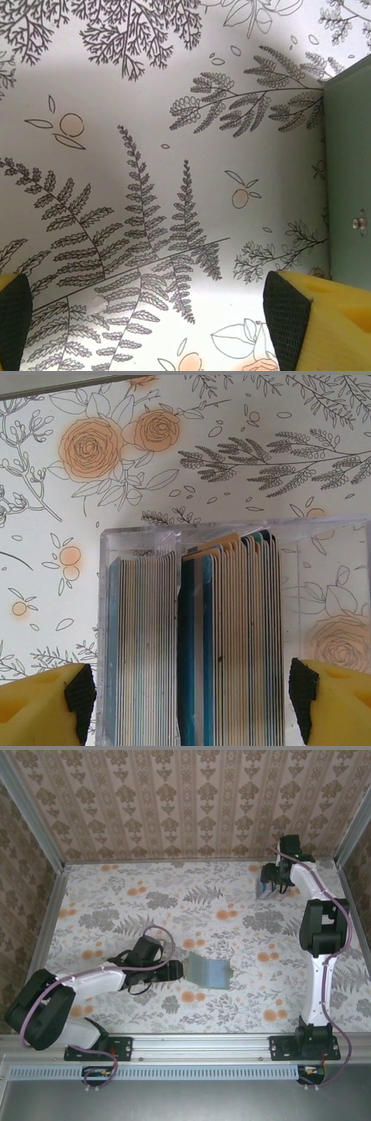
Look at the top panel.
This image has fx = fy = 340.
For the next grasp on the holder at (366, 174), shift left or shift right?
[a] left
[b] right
b
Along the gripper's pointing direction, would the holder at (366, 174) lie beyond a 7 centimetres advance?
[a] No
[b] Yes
a
